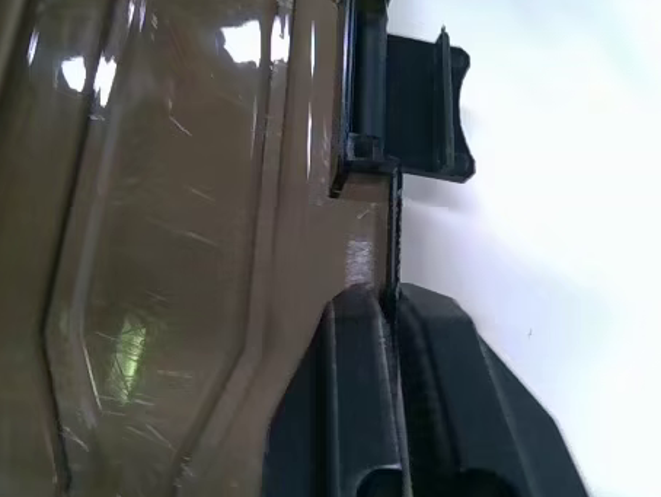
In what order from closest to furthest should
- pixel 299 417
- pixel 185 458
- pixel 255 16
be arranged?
1. pixel 299 417
2. pixel 185 458
3. pixel 255 16

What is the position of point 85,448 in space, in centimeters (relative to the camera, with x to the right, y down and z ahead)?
(-4.5, 3.7, 10.2)

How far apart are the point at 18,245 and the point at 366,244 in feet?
0.24

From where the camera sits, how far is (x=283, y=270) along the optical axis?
0.12 metres

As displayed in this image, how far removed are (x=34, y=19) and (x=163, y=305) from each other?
0.07 m

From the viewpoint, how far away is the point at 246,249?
0.409ft

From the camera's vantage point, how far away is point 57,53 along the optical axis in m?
0.13

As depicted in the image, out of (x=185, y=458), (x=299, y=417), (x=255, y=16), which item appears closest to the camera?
(x=299, y=417)

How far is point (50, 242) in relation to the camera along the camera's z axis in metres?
0.12

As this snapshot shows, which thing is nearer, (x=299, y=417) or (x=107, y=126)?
(x=299, y=417)

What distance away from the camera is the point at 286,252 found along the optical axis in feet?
0.41

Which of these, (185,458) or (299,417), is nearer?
(299,417)

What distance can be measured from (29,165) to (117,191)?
0.74 inches

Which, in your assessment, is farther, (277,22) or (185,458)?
(277,22)

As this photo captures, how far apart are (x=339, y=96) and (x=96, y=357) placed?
70 millimetres

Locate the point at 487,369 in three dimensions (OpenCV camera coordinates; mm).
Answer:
(19, 15, 70)

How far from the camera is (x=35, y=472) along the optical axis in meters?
0.10

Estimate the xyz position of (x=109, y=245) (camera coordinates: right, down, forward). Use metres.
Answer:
(-0.046, -0.001, 0.119)

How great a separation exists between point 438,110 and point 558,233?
3.06 inches

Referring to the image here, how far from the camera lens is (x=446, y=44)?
12.5 cm

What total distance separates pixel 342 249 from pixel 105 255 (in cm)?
5.0

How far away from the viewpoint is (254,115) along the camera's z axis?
0.449ft

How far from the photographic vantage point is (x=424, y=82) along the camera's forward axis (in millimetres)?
118
